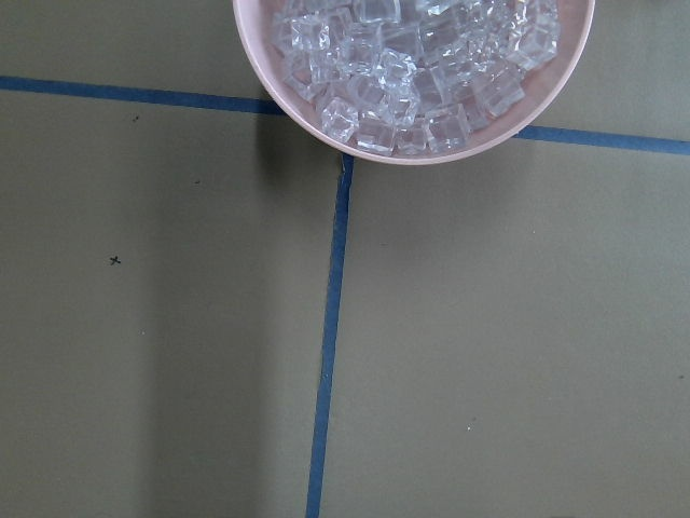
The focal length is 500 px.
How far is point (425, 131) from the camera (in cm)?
31.8
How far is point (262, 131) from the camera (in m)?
0.37
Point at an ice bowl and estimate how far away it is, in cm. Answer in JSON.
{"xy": [415, 65], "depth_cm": 31.1}
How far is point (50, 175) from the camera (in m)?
0.37
